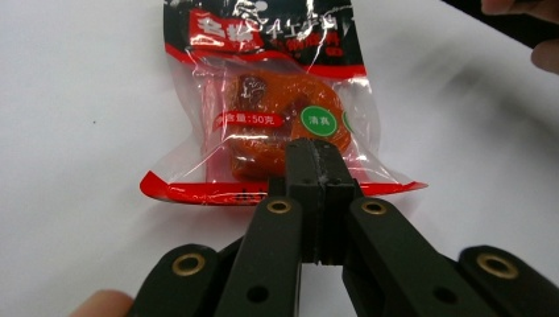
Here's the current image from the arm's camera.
### How far away does the spot at pixel (390, 239) sit from the point where this was shot? In mm, please. Roughly is fine. Digits only.
61

### How distant is the spot at pixel (34, 29) from the spot at pixel (390, 239)? In mm, please. Roughly is fine. Digits only.
200

### Please give distance of the spot at pixel (306, 144) from the spot at pixel (464, 138). In mm, please. Roughly is fine. Digits only.
129

